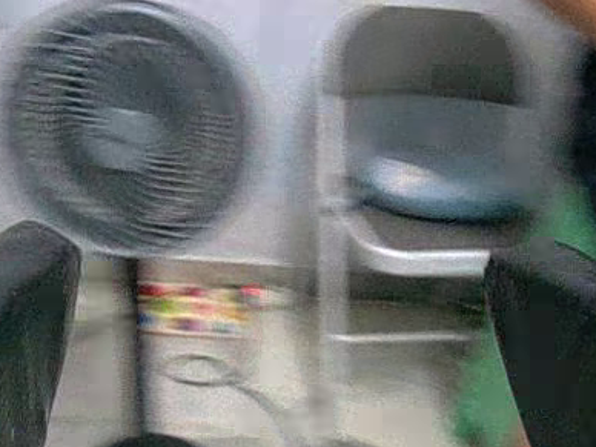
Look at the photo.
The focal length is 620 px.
> So how far away from us is the surface at 375,209 in this picture?
about 1067 mm
> So how far away from us is the surface at 307,415 in this picture?
about 1152 mm
> So how far away from us is the surface at 146,383 in this picture?
about 835 mm
> So how far away from us is the surface at 166,57 in this picture?
about 590 mm
> So how far away from us is the surface at 183,105 in this picture?
about 603 mm
> So how far away from us is the surface at 40,115 in this picture?
about 587 mm
